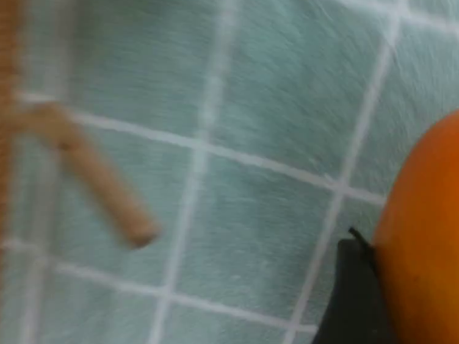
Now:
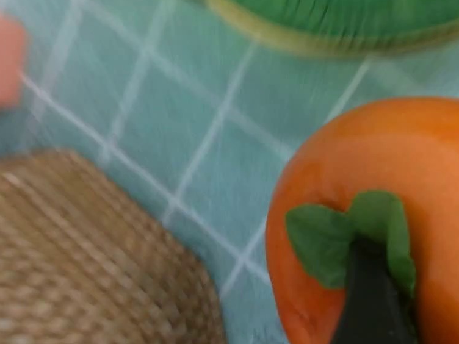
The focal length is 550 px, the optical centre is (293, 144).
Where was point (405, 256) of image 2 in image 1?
moved
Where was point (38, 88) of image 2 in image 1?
out of view
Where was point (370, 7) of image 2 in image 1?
out of view
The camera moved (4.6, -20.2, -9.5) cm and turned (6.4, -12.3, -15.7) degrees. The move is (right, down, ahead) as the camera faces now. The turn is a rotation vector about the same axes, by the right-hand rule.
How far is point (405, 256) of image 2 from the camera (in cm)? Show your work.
In image 1: it moved, so can't triangulate
Depth by eye ≈ 9.4 cm
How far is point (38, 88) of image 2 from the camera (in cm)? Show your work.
In image 1: out of view, so can't triangulate
Depth by eye ≈ 27.2 cm
